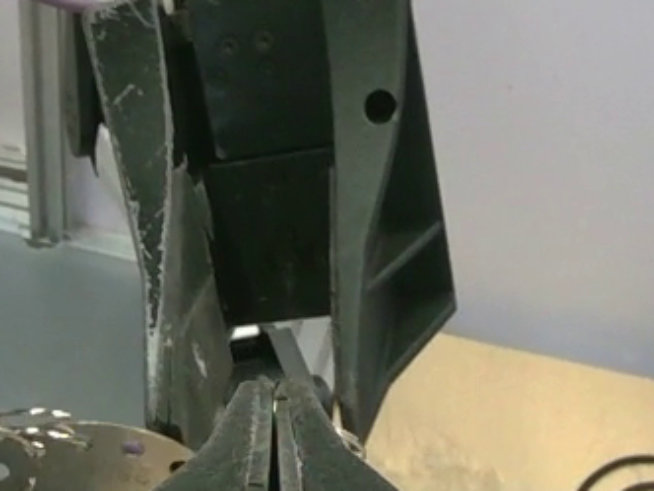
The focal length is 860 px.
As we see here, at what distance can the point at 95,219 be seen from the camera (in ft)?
2.65

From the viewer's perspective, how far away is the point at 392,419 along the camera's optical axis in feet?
2.18

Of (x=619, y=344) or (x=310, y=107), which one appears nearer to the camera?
(x=310, y=107)

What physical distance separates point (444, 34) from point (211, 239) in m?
0.48

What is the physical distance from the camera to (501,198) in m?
0.72

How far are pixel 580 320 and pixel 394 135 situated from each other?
0.59 metres

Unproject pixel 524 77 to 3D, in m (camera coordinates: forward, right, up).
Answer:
(0.672, 0.153, 0.131)

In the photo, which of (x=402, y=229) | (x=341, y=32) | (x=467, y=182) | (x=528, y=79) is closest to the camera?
(x=341, y=32)

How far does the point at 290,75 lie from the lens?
0.23 m

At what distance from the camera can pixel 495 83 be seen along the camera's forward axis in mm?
678

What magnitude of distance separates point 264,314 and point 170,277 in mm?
47

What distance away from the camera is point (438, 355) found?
73.6cm

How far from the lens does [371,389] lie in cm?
19.2

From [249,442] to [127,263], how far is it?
2.274ft

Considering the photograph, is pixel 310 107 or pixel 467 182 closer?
pixel 310 107

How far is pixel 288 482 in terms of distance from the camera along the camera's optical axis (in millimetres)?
96

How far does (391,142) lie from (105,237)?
2.106 ft

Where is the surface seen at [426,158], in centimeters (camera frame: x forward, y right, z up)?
(22.9, 2.6, 2.3)

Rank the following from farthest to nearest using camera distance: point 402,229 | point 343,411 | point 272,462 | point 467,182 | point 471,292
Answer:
point 471,292 → point 467,182 → point 402,229 → point 343,411 → point 272,462

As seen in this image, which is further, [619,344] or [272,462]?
[619,344]

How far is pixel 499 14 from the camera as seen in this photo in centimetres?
65.3

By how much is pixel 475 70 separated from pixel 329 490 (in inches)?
24.31

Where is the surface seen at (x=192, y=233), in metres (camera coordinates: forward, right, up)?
(0.212, -0.034, 0.003)
